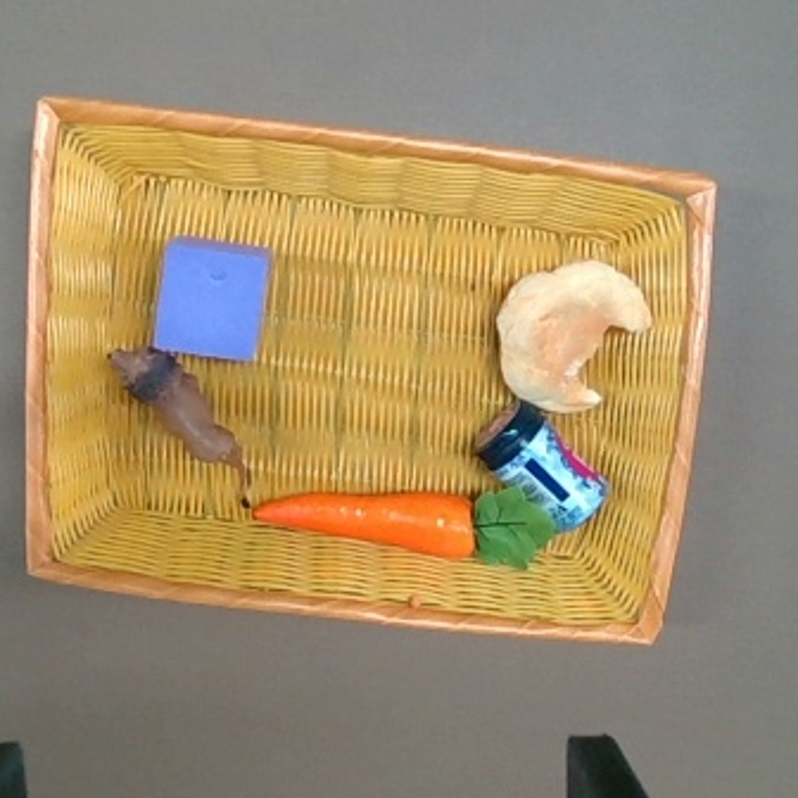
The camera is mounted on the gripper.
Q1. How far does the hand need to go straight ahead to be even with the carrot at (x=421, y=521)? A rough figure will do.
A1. Around 16 in.

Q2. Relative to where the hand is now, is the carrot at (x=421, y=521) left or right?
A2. Right.

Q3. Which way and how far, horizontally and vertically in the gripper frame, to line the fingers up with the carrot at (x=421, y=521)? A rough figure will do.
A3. Right by 2 in and down by 2 in.

